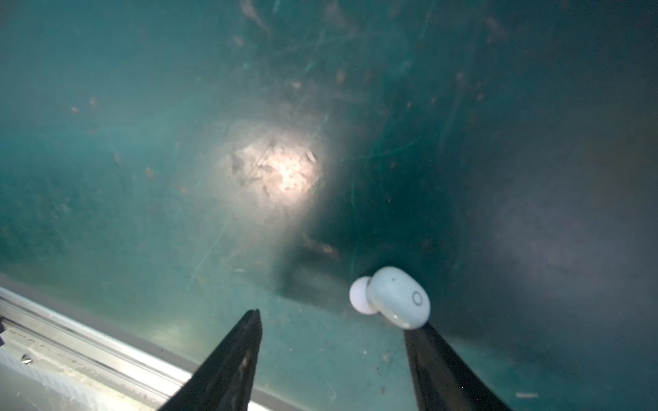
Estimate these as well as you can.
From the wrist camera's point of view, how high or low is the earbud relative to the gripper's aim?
Up: 21 millimetres.

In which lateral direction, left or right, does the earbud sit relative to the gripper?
Right.

